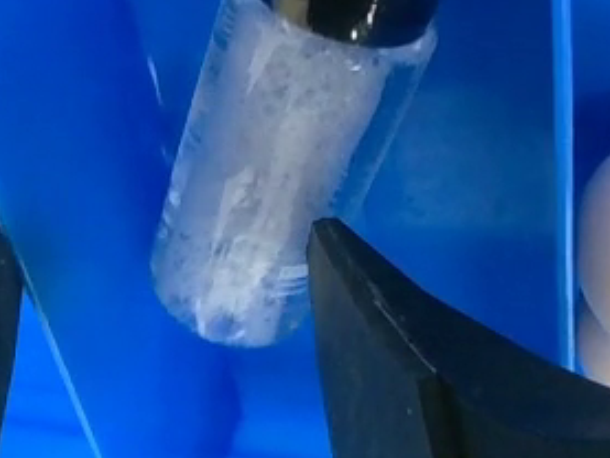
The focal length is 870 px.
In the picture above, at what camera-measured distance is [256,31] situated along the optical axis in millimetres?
129

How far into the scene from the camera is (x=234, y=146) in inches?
5.58

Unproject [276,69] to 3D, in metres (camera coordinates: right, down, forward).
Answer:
(-0.004, -0.024, 0.131)

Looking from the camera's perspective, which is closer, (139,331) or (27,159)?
(27,159)

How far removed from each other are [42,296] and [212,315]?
3.4 centimetres

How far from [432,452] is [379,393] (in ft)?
0.07

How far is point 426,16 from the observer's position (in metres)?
0.13

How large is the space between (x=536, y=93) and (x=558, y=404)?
0.09m

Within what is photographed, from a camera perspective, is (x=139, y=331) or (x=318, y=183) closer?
(x=318, y=183)

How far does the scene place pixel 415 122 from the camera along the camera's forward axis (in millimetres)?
167

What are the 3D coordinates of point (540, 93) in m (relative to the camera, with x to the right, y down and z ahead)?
(0.042, -0.024, 0.159)

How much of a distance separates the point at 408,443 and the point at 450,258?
0.340 feet

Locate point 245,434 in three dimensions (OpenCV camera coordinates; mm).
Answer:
(-16, 52, 227)

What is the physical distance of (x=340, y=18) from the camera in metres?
0.12

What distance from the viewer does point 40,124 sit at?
0.14 metres

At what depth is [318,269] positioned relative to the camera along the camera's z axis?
0.14 m

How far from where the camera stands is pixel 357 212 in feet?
0.60

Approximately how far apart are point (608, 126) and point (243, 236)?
68 mm

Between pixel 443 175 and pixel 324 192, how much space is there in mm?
34

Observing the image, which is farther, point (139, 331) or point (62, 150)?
point (139, 331)

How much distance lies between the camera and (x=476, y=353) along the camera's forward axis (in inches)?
3.62
